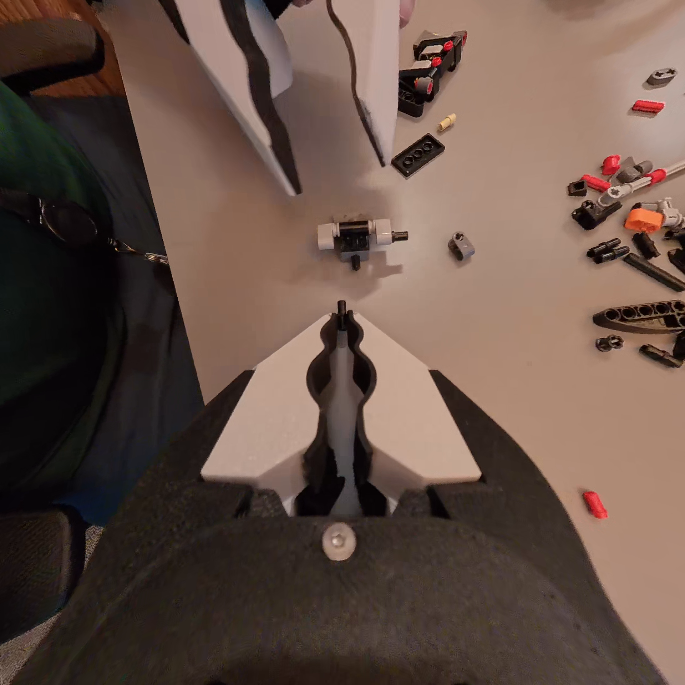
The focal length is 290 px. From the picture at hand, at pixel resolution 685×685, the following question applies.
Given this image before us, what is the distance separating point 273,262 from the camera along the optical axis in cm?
17.6

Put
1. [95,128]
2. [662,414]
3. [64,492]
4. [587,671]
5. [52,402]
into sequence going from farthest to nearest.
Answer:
[95,128]
[64,492]
[52,402]
[662,414]
[587,671]

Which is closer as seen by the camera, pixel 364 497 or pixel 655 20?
pixel 364 497

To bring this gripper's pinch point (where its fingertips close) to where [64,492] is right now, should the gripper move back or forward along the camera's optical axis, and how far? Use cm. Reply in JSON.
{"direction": "forward", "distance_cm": 9.1}

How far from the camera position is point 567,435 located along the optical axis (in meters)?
0.139

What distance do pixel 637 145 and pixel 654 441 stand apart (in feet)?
0.579

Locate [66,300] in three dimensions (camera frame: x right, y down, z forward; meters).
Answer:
(-0.184, -0.028, 0.191)

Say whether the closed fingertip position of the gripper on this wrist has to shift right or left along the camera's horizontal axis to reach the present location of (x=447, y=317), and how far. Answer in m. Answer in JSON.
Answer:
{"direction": "right", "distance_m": 0.058}

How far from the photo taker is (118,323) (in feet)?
0.793

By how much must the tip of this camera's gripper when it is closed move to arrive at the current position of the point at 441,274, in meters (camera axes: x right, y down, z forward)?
(0.057, -0.024, 0.014)

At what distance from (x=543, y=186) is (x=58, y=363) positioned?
32.8cm

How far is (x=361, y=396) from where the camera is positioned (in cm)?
15.2

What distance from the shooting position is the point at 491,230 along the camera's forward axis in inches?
6.72

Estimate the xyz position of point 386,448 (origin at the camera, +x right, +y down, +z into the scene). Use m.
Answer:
(0.011, 0.026, 0.070)

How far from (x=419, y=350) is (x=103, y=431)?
26.3cm

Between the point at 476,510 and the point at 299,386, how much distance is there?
0.176ft

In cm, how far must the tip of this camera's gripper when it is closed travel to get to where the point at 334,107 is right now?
16.0

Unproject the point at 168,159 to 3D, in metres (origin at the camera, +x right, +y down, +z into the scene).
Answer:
(-0.122, -0.129, 0.202)

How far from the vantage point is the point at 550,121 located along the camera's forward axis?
0.187 metres

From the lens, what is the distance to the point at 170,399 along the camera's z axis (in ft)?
0.828

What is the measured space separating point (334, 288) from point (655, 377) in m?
0.170

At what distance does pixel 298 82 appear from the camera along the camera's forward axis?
212 millimetres

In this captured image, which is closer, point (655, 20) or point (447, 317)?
point (447, 317)

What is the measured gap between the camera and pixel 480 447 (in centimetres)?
7.0

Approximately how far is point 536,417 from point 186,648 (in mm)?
157

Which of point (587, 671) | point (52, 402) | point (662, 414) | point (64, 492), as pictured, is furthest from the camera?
point (64, 492)

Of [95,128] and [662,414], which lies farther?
[95,128]
